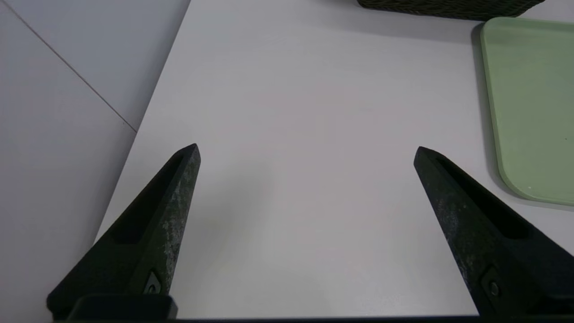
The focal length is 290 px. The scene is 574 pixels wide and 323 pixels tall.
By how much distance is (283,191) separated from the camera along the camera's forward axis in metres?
0.319

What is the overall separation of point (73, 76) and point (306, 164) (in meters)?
0.245

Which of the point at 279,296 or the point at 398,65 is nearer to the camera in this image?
the point at 279,296

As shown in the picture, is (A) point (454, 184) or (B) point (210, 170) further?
(B) point (210, 170)

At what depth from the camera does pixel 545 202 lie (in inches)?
12.19

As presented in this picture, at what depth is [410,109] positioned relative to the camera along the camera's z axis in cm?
35.8

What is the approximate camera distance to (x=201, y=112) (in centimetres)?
35.9

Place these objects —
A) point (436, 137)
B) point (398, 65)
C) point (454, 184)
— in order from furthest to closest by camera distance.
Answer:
point (398, 65) → point (436, 137) → point (454, 184)

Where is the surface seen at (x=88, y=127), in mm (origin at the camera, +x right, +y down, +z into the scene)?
(-202, -37, 292)

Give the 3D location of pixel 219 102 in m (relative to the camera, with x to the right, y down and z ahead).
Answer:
(-0.084, -0.077, 0.365)

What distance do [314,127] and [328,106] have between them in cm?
3.4

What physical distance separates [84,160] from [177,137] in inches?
3.82

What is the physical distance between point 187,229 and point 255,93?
7.27 inches

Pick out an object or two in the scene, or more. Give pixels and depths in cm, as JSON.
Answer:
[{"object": "tray", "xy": [534, 107], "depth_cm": 35.4}]

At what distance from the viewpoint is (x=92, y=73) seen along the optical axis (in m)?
0.286

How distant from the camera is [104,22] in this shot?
29.2cm

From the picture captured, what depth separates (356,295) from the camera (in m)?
0.279

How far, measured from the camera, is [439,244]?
296 mm
